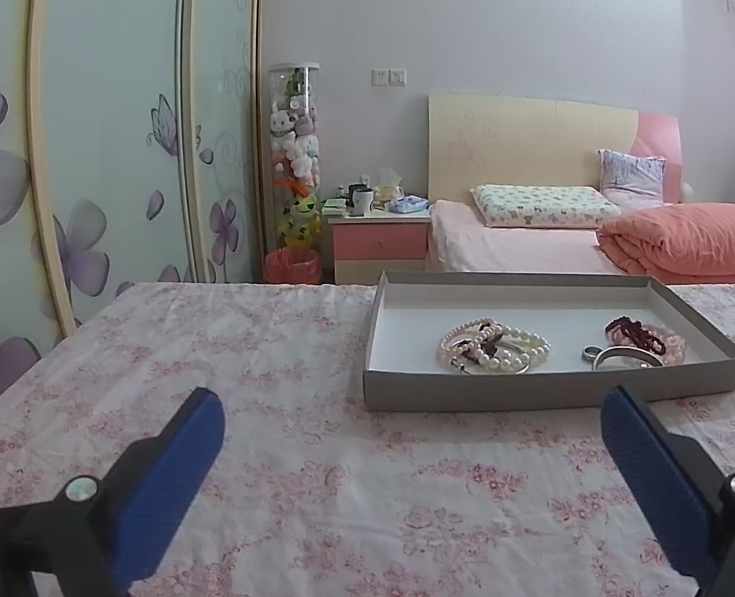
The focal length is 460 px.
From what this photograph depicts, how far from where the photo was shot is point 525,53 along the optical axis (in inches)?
80.37

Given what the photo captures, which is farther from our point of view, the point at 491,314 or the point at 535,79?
the point at 535,79

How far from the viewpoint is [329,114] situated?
2.228m

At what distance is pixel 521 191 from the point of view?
2.088 m

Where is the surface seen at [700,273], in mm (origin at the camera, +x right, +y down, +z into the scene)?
(1005, -61, 1120)

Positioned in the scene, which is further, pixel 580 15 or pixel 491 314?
pixel 580 15

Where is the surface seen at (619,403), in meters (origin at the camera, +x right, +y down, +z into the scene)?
(0.059, 0.026, 0.095)

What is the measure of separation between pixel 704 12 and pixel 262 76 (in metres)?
2.678

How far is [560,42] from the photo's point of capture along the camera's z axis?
2.001m

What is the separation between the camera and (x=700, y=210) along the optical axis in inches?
49.12

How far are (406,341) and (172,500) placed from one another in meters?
0.353

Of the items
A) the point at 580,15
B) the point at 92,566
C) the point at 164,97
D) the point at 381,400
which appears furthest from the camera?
the point at 580,15

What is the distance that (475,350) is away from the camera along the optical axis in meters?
0.385

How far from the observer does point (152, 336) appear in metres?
0.440

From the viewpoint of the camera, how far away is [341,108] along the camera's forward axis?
7.268ft

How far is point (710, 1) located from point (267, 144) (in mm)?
2859

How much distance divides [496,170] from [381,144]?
24.15 inches

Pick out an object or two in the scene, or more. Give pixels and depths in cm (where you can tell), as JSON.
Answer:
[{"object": "pink floral cloth", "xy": [342, 525], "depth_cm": 23.3}, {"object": "small ring", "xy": [589, 354]}, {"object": "silver bangle", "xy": [625, 357]}, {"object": "salmon duvet", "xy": [707, 239], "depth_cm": 111.3}, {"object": "bedside cabinet", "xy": [379, 242], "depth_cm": 209.1}, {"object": "shallow grey tray", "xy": [535, 391], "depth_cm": 30.9}]
